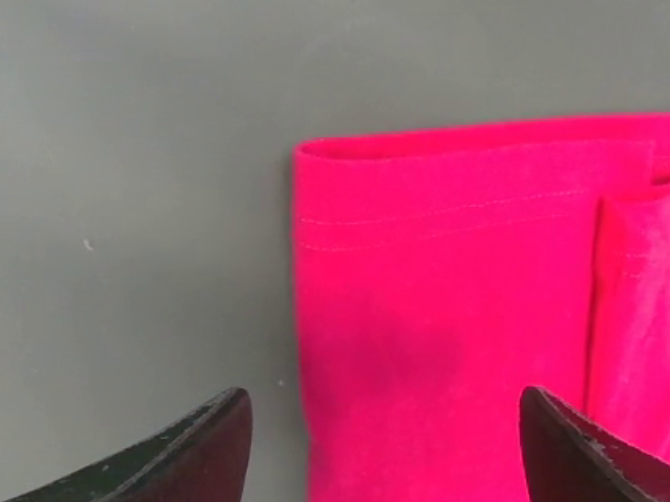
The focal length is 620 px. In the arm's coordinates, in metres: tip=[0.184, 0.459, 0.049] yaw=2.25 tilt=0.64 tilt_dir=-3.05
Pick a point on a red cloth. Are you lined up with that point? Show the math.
Red cloth: at (654, 267)
Spot straight below the gripper: (343, 355)
Offset right in the image ≈ 0.095 m
Offset up in the image ≈ 0.020 m
Image right, in the arm's axes = (cos(yaw), sin(yaw)) = (cos(2.25), sin(2.25)) = (-0.628, 0.778)
Image up, in the arm's axes = (-sin(yaw), cos(yaw)) = (-0.778, -0.628)
Move = offset right * image right + offset up * image up = 0.095 * (-0.628, 0.778) + 0.020 * (-0.778, -0.628) = (-0.075, 0.061) m
New position = tip + move = (0.184, 0.459) + (-0.075, 0.061) = (0.109, 0.520) m
Length of the move = sqrt((-0.075)^2 + 0.061^2) = 0.097 m
Lined up (within 0.02 m)? 0.097 >= 0.02, so no
